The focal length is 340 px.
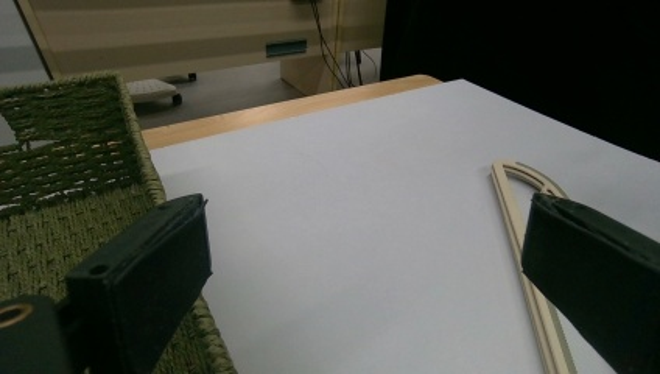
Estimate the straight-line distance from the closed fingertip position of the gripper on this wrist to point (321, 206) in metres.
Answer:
0.25

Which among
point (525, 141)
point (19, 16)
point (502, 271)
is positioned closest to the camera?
point (502, 271)

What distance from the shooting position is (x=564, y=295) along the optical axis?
0.259ft

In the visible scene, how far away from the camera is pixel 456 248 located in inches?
12.89

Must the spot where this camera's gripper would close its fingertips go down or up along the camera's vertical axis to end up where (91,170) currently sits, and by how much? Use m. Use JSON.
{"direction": "up", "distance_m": 0.024}

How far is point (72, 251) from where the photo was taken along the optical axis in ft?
0.94

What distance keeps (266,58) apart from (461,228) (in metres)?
1.41

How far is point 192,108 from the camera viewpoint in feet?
5.88

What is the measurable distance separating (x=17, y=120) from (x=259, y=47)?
132.2cm

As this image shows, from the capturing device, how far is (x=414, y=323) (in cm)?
26.1

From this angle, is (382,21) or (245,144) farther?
(382,21)

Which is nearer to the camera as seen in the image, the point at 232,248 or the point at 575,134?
the point at 232,248

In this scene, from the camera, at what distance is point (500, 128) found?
0.54 meters

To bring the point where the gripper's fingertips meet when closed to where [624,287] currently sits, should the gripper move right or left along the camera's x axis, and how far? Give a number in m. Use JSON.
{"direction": "right", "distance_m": 0.047}

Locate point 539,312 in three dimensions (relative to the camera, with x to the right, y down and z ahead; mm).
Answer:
(170, 102, 272)

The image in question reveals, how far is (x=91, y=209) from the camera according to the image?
1.072 feet

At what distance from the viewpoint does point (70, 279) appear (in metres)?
0.06

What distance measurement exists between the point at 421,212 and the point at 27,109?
14.78 inches

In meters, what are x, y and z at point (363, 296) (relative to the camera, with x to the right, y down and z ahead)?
(0.027, 0.090, 0.277)

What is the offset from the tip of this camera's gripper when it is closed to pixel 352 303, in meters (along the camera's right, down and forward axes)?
(0.008, 0.086, 0.159)

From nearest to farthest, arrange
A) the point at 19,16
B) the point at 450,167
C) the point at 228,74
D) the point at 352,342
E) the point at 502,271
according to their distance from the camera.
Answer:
the point at 352,342
the point at 502,271
the point at 450,167
the point at 19,16
the point at 228,74

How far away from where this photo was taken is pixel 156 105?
1797mm

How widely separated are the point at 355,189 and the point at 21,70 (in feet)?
4.18

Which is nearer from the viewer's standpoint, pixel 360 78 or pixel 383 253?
pixel 383 253

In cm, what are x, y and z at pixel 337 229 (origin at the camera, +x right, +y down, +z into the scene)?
(0.7, 4.2, 33.7)

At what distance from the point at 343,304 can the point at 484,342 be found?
0.361 ft

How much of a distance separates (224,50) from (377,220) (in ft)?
4.33
